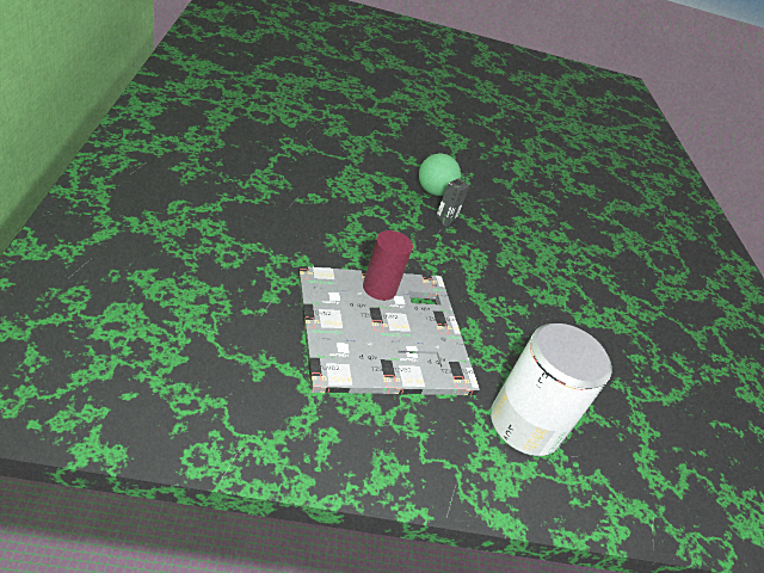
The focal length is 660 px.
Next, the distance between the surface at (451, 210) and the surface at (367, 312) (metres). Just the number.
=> 0.220
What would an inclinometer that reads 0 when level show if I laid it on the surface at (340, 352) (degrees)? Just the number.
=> 0
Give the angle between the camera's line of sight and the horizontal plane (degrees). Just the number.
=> 40
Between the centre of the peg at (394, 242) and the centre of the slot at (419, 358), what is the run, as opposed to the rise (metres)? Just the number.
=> 0.103
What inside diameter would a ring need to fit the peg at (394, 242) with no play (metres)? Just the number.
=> 0.039
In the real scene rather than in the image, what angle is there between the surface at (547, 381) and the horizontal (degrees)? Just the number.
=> 90
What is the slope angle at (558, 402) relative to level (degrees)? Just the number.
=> 90
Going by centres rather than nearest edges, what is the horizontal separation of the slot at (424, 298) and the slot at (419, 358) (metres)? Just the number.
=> 0.092
